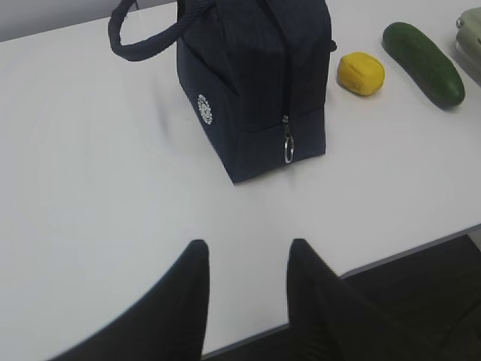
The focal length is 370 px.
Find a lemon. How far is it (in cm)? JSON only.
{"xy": [361, 73], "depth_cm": 51.1}
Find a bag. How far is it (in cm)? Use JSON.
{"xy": [255, 83], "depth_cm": 35.2}
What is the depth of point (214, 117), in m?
0.437
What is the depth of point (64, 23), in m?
0.703
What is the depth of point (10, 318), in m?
0.379
